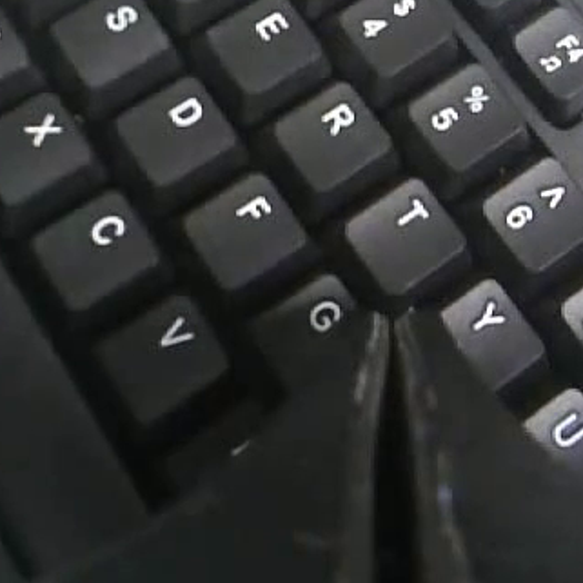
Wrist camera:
(1) By how much, and which way, is the keyboard at x=187, y=62 off to the side of the gripper?
Solution: left by 3.1 cm
(2) Vertically, in the gripper's view, how far is the keyboard at x=187, y=62 from the jaws' center line?
Solution: up by 4.0 cm
(3) How far does the arm still need to advance before the fingertips are even with the keyboard at x=187, y=62?
Solution: 3.9 cm
